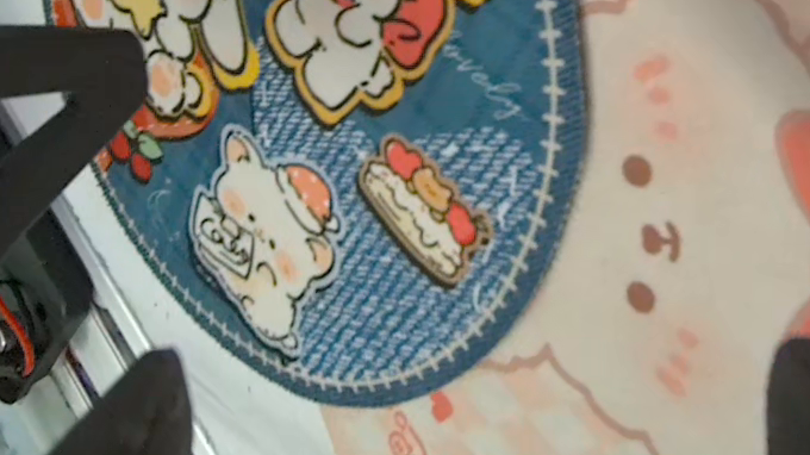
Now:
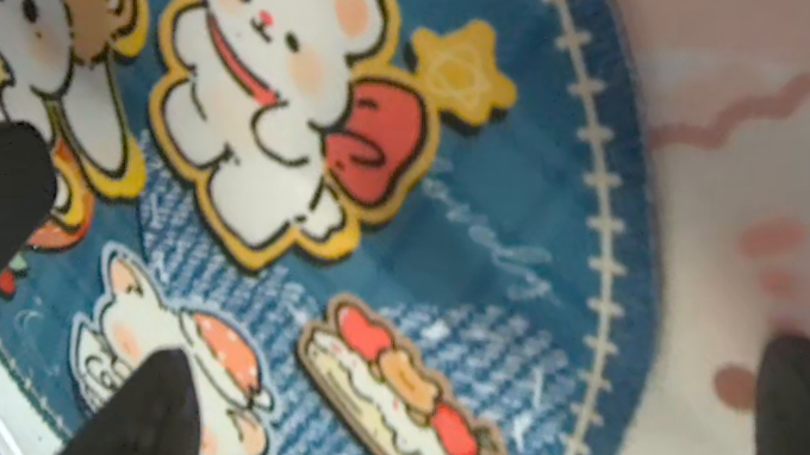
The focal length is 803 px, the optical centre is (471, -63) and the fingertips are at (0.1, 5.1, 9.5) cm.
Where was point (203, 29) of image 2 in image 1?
out of view
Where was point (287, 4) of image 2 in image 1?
out of view
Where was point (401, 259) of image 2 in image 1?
[428, 102]
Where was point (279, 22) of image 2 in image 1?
out of view
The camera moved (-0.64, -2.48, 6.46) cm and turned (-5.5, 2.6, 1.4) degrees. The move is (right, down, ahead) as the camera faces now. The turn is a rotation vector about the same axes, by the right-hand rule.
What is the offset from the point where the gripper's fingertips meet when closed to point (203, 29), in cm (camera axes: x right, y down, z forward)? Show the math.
Same point in image 1: out of view, so can't triangulate
Estimated depth: about 12.4 cm
Right of the camera = (x - centre x) * depth / focal length = (203 - 471) * 12.4 / 803 = -4.1 cm
Down from the camera = (y - centre y) * depth / focal length = (29 - (-63)) * 12.4 / 803 = 1.4 cm
From the fingertips = (right, down, depth) - fingertips = (-4.1, 1.4, 12.4) - (0.1, 5.1, 9.5) = (-4.2, -3.7, 2.9) cm
Is that point where the fingertips would close? no
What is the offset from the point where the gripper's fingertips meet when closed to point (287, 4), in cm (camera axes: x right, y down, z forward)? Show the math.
Same point in image 1: out of view, so can't triangulate
Estimated depth: about 11.4 cm
Right of the camera = (x - centre x) * depth / focal length = (287 - 471) * 11.4 / 803 = -2.6 cm
Down from the camera = (y - centre y) * depth / focal length = (4 - (-63)) * 11.4 / 803 = 1.0 cm
From the fingertips = (right, down, depth) - fingertips = (-2.6, 1.0, 11.4) - (0.1, 5.1, 9.5) = (-2.7, -4.1, 1.9) cm
Is that point where the fingertips would close? no
